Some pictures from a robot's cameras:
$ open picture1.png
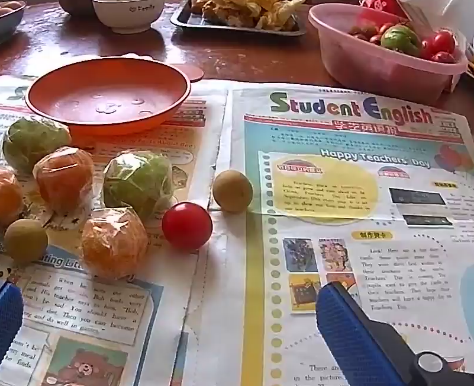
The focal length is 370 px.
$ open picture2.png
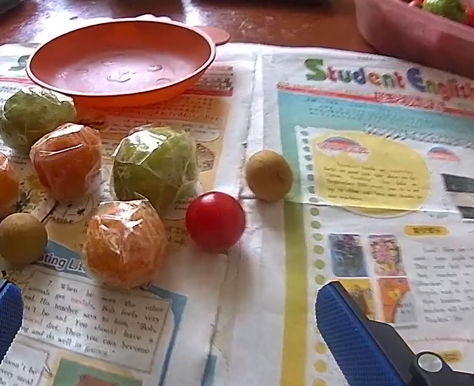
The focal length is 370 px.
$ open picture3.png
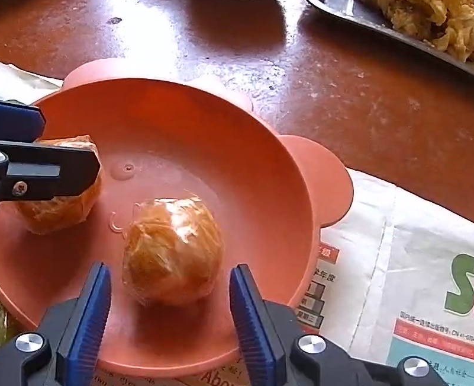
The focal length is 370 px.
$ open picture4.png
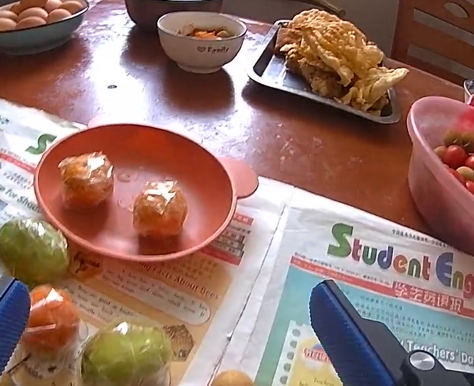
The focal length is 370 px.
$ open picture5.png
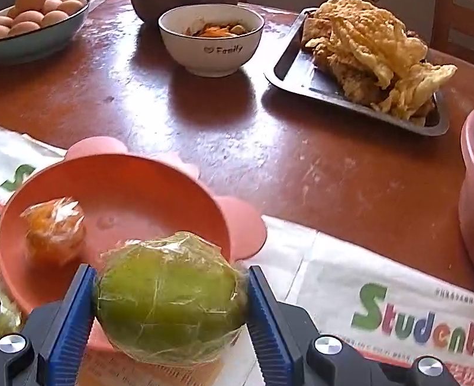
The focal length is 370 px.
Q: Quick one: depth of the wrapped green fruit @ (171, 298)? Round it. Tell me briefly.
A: Somewhere near 10 cm.
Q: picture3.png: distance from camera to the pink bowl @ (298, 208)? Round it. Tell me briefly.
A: The depth is 15 cm.
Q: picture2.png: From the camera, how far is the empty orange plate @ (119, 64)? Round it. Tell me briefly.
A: Its depth is about 29 cm.
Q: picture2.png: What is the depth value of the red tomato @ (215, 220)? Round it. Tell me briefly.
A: Close to 16 cm.
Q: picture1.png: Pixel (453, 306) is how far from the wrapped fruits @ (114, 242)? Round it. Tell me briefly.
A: Straight line: 21 cm.
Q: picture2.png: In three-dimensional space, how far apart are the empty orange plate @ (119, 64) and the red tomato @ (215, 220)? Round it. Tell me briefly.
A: Estimated: 20 cm.
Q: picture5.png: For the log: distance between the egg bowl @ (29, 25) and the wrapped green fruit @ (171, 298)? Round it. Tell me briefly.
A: Close to 44 cm.
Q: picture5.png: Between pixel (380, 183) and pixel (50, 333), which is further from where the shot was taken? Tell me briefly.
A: Pixel (380, 183) is the farther one.
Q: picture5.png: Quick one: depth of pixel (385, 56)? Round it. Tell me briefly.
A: About 33 cm from the camera.
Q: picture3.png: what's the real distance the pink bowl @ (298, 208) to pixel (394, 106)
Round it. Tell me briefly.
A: Best guess: 14 cm.
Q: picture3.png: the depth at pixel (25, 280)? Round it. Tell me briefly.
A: Pixel (25, 280) sits about 12 cm away.
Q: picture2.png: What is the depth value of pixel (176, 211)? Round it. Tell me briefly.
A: It's about 19 cm away.
